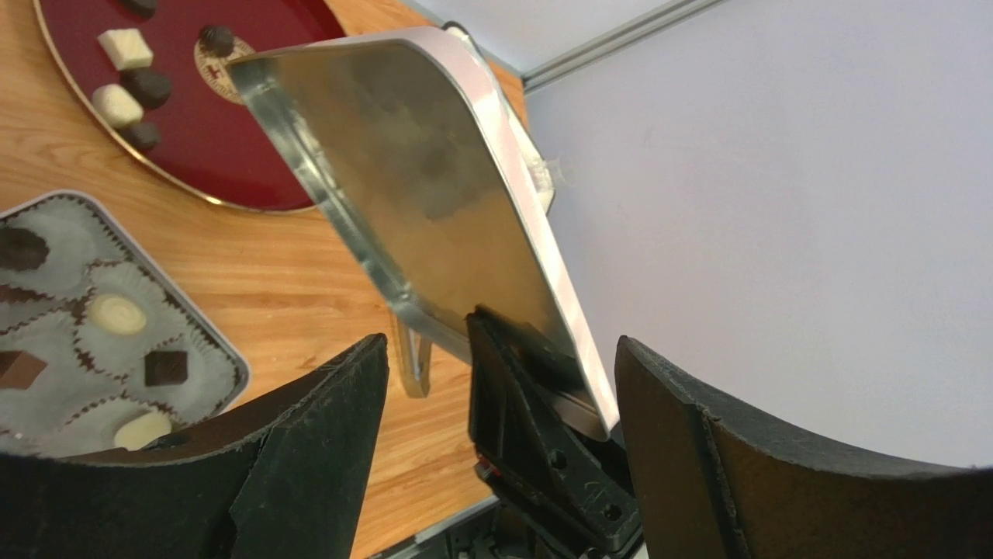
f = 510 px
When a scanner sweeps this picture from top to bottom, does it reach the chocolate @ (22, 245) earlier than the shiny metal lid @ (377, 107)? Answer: No
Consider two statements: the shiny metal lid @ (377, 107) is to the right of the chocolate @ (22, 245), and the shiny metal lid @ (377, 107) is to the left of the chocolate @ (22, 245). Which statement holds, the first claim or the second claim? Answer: The first claim
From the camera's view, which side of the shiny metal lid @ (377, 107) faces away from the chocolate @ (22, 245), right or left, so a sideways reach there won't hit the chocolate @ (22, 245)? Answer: Right
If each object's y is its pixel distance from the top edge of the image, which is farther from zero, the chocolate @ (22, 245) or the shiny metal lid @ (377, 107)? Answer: The chocolate
